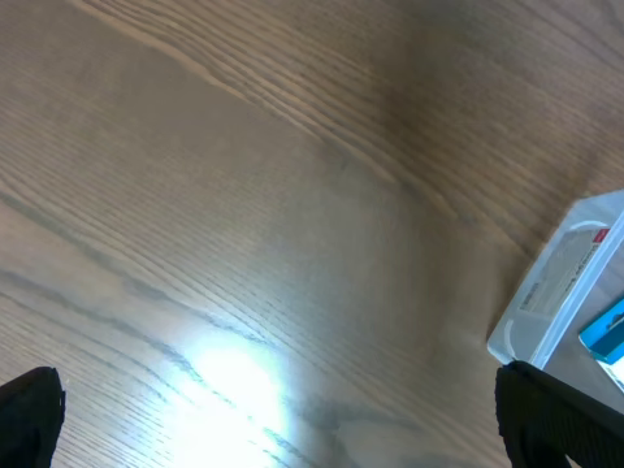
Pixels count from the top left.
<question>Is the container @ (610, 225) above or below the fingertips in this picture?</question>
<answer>In the picture, the container @ (610, 225) is above the fingertips.</answer>
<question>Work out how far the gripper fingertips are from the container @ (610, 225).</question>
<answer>Distance is 306 millimetres.</answer>
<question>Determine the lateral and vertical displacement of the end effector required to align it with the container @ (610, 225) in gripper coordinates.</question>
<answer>You'd move 226 millimetres to the right and 52 millimetres down.</answer>
